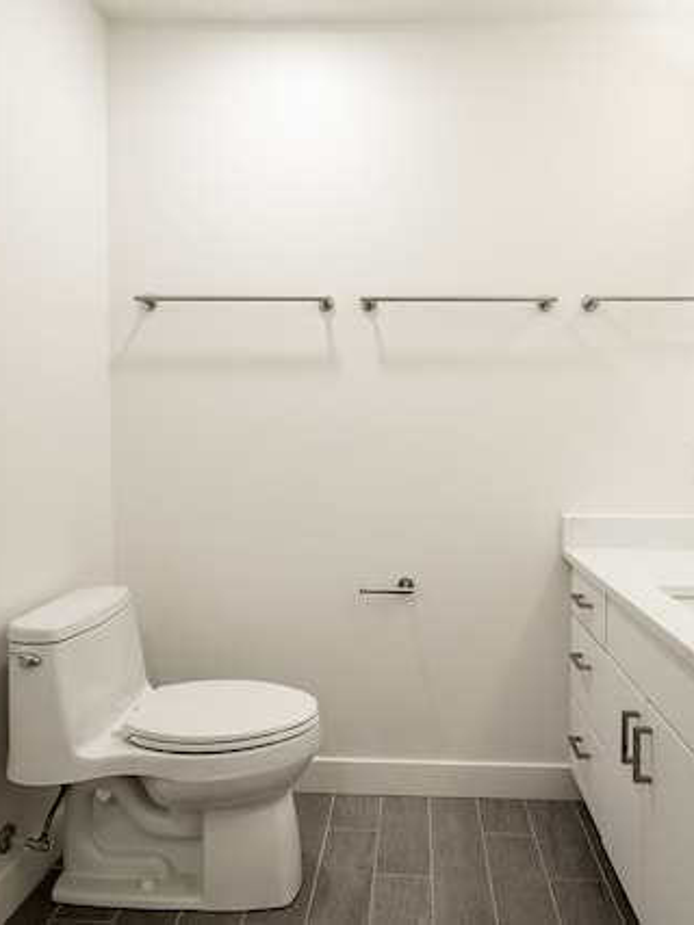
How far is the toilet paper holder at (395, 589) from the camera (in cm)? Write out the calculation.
Opposite edges: (360, 588), (415, 588)
True size ≈ 18.1 cm
Size in the image = 415 - 360 = 55 px
Focal length ≈ 620 px
Depth = focal length * true size / size in the image = 620 * 18.1 / 55 = 204.0 cm
